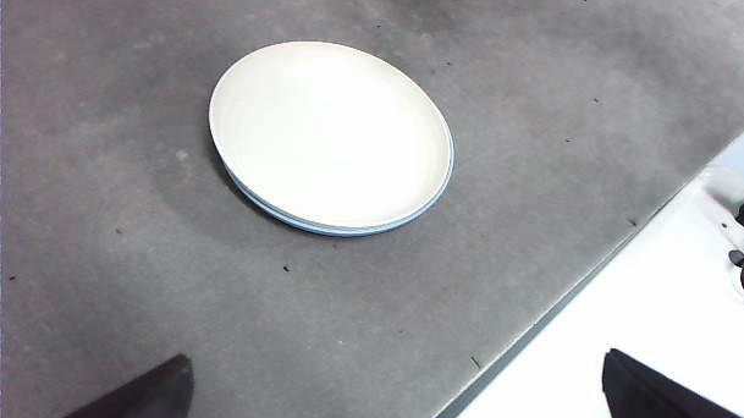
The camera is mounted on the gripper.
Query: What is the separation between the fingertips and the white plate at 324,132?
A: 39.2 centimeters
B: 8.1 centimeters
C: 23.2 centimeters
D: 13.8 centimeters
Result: A
